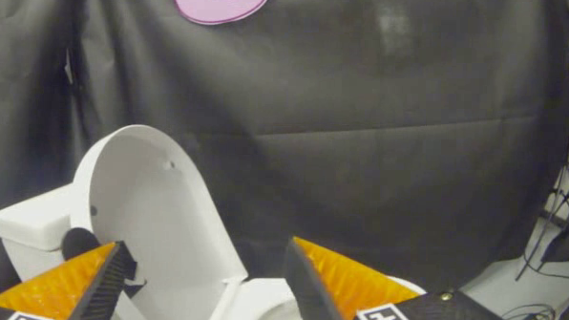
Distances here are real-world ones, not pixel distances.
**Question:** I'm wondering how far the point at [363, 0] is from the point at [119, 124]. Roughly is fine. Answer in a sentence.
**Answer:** The point at [119, 124] and the point at [363, 0] sit about 0.72 m from each other.

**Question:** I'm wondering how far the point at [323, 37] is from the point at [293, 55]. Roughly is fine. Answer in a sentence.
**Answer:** The point at [293, 55] and the point at [323, 37] sit about 0.09 m from each other.

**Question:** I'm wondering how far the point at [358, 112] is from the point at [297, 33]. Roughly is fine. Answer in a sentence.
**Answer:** The point at [297, 33] and the point at [358, 112] sit about 0.26 m from each other.

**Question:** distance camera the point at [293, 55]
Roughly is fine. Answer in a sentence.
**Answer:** From where the picture was taken, the point at [293, 55] is about 0.72 m away.

